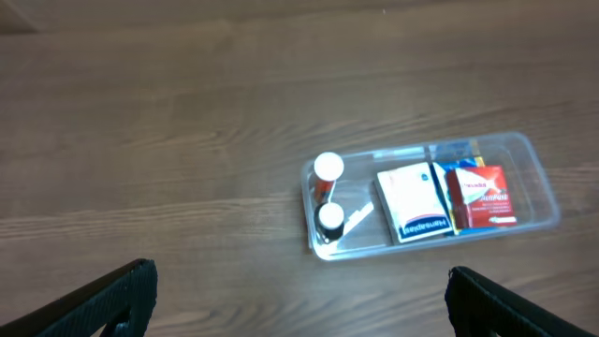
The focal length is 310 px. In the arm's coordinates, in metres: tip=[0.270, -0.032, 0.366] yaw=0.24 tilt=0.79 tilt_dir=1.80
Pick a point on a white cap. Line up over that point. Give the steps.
White cap: pixel (329, 162)
Going straight down, the gripper lands at: (295, 274)
Error right in the image ≈ 0.038 m
Error up in the image ≈ 0.127 m
Image right, in the arm's axes = (cos(yaw), sin(yaw)) = (cos(0.24), sin(0.24)) = (0.971, 0.238)
Image up, in the arm's axes = (-sin(yaw), cos(yaw)) = (-0.238, 0.971)
Move = error right × image right + error up × image up = 0.038 × (0.971, 0.238) + 0.127 × (-0.238, 0.971) = (0.007, 0.132) m
Target = tip + move = (0.270, -0.032) + (0.007, 0.132) = (0.277, 0.100) m
Distance to move = √(0.007² + 0.132²) = 0.132 m
Already lined up (within 0.02 m)? 0.132 ≥ 0.02, so no
